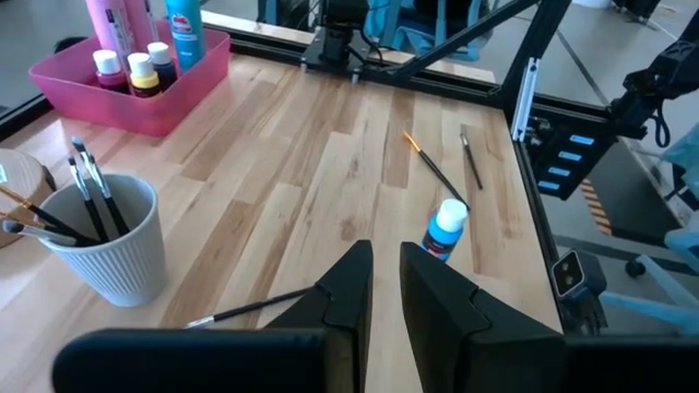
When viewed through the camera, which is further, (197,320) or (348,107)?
(348,107)

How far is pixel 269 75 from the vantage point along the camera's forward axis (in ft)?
2.257

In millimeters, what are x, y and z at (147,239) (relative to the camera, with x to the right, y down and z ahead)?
(-166, 33, 286)

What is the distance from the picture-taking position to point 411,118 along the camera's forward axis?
64.8cm

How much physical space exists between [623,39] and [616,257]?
3710 millimetres

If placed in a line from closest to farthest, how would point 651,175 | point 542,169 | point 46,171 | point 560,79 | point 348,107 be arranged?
point 46,171
point 348,107
point 542,169
point 651,175
point 560,79

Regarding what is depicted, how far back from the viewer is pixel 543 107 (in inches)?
28.14

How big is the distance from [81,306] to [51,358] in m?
0.047

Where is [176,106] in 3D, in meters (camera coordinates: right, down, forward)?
(-0.260, -0.138, 0.521)

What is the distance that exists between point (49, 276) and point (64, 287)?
0.022 meters

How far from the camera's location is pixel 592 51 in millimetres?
3639

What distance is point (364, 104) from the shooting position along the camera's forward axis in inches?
26.11

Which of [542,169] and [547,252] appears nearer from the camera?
[547,252]

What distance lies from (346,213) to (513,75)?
0.460 m

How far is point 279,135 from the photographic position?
1.827 ft

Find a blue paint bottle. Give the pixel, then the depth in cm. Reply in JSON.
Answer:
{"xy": [445, 230], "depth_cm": 35.4}

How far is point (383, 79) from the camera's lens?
2.373 feet

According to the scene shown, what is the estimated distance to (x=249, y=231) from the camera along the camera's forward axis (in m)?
0.416
